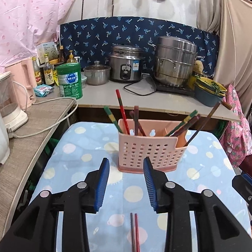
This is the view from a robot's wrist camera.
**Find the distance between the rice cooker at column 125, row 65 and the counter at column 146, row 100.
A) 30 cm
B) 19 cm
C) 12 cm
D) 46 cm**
A

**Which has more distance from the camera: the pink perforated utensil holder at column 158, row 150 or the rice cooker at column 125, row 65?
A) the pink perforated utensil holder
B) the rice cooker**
B

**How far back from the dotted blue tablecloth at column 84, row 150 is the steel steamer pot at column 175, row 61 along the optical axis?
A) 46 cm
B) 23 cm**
B

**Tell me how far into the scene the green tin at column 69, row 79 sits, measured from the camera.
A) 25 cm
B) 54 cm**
B

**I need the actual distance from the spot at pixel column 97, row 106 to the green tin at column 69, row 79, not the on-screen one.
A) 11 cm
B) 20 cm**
B

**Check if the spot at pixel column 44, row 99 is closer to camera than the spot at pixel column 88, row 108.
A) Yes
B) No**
A

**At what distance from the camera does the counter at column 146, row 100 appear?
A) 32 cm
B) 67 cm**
B

